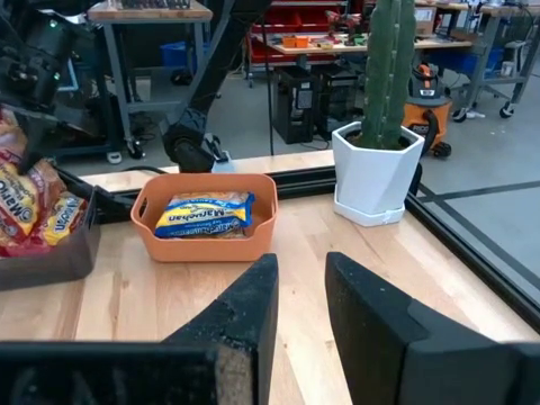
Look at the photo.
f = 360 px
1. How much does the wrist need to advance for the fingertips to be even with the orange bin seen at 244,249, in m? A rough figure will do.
0.35 m.
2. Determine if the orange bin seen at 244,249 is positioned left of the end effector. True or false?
True.
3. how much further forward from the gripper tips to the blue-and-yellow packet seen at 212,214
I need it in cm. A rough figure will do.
37 cm.
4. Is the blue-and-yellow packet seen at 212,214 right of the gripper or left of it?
Left.
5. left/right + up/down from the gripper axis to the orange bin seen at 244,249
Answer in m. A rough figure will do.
Left 0.04 m, then down 0.18 m.
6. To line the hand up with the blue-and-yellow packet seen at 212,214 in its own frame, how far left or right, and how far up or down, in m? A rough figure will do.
Left 0.08 m, then down 0.13 m.
